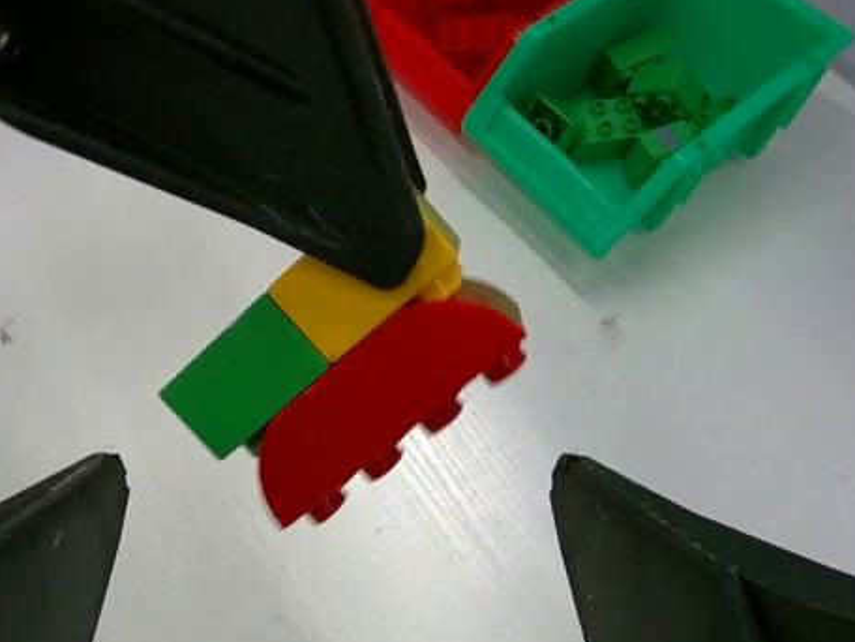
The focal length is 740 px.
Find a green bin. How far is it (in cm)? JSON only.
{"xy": [760, 45], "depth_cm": 43.3}
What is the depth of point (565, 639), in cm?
35.5
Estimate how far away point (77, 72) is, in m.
0.12
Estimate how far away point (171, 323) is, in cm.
43.9
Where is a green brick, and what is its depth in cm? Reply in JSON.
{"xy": [259, 361], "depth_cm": 14.4}
